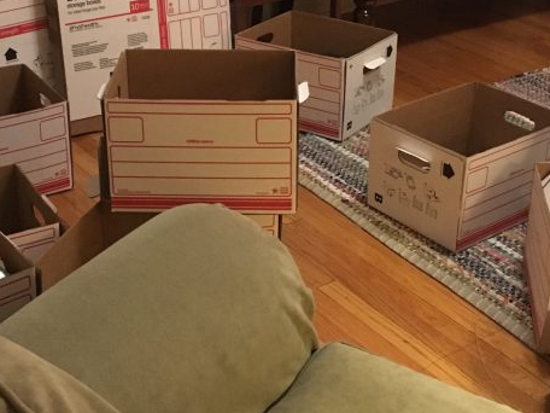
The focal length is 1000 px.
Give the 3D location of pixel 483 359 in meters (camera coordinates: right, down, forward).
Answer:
(0.47, 0.35, 2.31)

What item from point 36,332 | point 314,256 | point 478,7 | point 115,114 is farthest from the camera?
point 478,7

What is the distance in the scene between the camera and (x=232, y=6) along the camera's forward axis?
11.1 ft

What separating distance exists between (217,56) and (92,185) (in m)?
0.49

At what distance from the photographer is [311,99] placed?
10.4 feet

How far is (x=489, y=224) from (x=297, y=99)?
0.75m

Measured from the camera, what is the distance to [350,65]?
119 inches

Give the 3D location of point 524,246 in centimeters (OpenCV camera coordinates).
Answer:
(66, 11, 267)

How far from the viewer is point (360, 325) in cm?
240

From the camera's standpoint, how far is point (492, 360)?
90.8 inches

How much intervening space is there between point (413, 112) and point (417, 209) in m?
0.27

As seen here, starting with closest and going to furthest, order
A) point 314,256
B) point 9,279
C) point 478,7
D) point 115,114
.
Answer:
point 9,279 < point 115,114 < point 314,256 < point 478,7

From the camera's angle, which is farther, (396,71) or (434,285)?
(396,71)

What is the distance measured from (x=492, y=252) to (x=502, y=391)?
54cm

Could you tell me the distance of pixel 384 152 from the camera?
272 centimetres

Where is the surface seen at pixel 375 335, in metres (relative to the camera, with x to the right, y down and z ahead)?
(0.24, 0.30, 2.37)

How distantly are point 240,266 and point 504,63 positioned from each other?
268 cm

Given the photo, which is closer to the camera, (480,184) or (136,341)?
(136,341)

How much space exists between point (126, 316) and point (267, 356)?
0.78 feet

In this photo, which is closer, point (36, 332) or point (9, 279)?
point (36, 332)

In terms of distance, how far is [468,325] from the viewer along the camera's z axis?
2.42m

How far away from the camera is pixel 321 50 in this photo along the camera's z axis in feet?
11.1

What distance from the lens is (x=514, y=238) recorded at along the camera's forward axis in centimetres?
273
